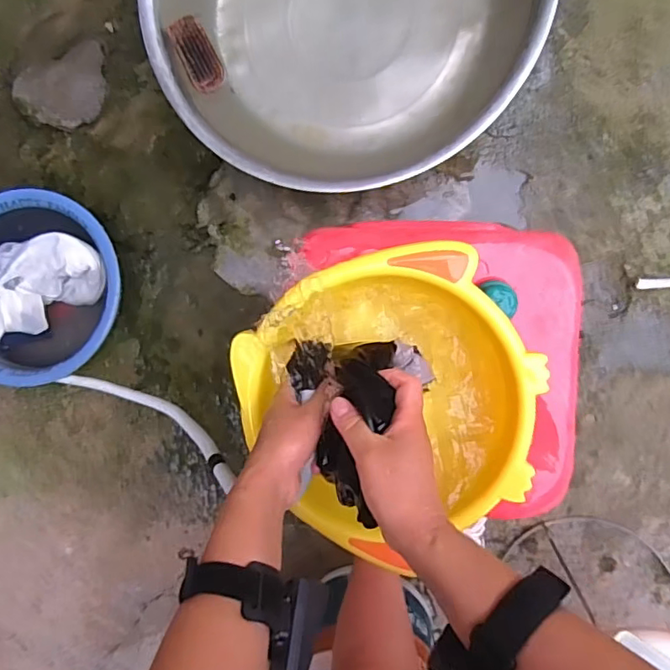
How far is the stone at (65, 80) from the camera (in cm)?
110.1
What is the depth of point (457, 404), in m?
0.45
